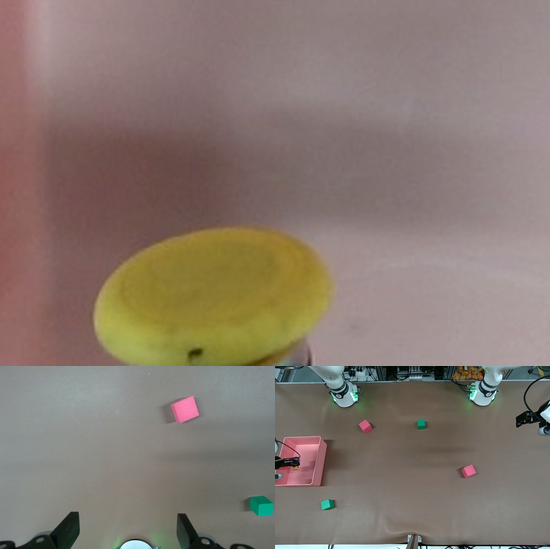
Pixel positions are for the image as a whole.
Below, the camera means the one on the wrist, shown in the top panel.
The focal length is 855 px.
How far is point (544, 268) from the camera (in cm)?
27.4
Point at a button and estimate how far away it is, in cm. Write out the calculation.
Position in the image: (216, 327)
Opposite edges: (95, 309), (326, 309)
Size in the image = 326 - 95 = 231 px
Physical size: about 3.8 cm
Distance = focal length * physical size / size in the image = 855 * 3.8 / 231 = 14.1 cm
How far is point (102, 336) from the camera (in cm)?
13.7
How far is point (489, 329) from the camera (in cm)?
28.5
